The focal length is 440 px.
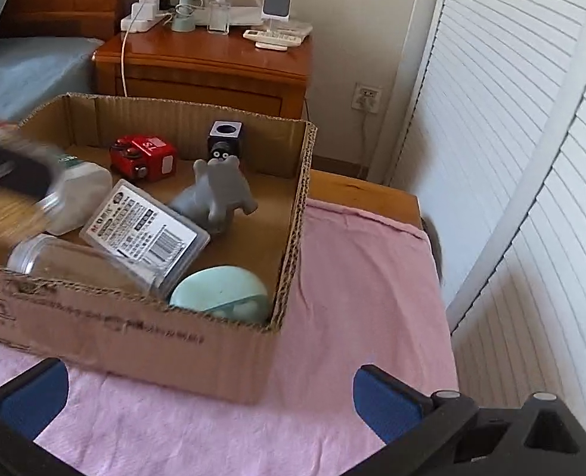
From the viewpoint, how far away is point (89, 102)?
38.4 cm

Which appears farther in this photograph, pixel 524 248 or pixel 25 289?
pixel 524 248

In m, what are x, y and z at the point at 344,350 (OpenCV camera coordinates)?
(0.037, 0.076, 0.298)

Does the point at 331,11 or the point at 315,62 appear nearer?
the point at 331,11

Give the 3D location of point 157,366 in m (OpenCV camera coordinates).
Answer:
(-0.073, 0.070, 0.228)

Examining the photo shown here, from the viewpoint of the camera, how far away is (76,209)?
29.3 centimetres

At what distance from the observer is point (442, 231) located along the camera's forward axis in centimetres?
91.0

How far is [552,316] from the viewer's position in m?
0.435

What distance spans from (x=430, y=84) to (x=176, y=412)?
110.0 cm

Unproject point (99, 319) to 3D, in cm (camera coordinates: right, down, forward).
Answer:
(-9.8, 4.1, 20.8)

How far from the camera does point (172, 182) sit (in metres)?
0.386

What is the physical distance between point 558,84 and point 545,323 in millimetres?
319

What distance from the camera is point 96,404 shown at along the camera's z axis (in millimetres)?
230

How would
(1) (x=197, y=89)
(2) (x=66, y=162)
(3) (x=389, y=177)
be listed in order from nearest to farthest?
(2) (x=66, y=162) → (1) (x=197, y=89) → (3) (x=389, y=177)

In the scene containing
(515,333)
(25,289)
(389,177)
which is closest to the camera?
(25,289)

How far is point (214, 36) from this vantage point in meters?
0.989

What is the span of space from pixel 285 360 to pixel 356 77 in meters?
1.137

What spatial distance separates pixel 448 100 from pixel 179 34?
655mm

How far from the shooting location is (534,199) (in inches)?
20.19

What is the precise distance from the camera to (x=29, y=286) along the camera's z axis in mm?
199

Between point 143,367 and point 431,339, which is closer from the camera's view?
point 143,367

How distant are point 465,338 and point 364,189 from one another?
33.2 cm

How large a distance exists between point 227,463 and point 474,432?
18.0 centimetres
